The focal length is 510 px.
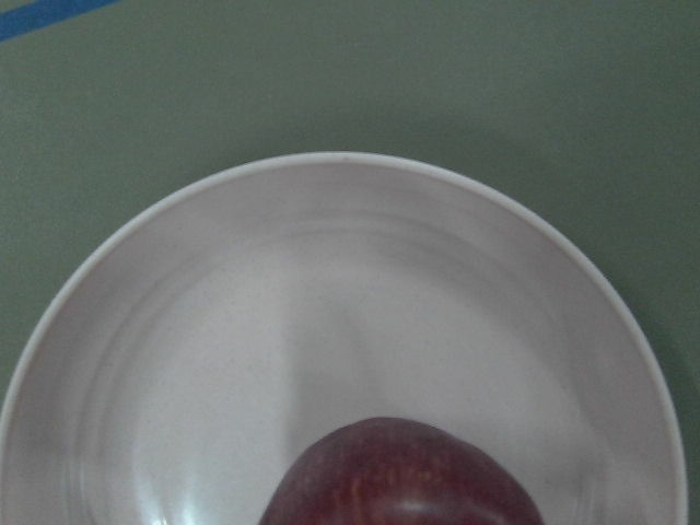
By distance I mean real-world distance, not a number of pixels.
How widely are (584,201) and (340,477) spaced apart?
11.9cm

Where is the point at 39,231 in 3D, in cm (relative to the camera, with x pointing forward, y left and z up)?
(17.8, 10.9, 1.2)

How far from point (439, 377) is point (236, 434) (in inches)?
2.73

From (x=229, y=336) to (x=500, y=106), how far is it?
12.1 centimetres

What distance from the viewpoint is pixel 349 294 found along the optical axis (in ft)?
0.550

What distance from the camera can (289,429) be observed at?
16.8 cm

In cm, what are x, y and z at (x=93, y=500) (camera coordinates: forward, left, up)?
(16.7, 8.5, -7.8)

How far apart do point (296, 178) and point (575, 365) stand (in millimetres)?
104

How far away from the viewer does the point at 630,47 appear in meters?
0.174

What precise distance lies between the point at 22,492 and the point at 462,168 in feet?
0.566

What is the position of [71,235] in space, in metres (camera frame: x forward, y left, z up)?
(0.178, 0.098, 0.010)

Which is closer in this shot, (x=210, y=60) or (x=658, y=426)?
(x=658, y=426)

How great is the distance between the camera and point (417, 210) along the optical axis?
0.513 ft

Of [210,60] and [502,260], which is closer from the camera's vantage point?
[502,260]

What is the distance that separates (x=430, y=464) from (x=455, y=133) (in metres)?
0.107

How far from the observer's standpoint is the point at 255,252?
166 mm

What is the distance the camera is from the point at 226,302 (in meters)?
0.169

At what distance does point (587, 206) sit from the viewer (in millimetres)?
172

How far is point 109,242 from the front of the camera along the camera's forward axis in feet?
0.488

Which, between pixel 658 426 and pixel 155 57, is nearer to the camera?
pixel 658 426

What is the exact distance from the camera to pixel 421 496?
13.4 centimetres
